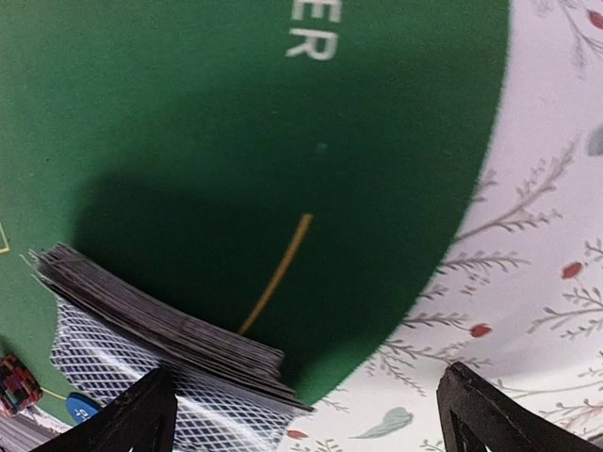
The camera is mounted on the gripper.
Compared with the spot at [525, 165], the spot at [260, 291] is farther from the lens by 0.021 meters.
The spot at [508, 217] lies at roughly 0.075 meters from the camera.
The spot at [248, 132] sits 0.076 meters from the camera.
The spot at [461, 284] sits 0.083 meters from the camera.
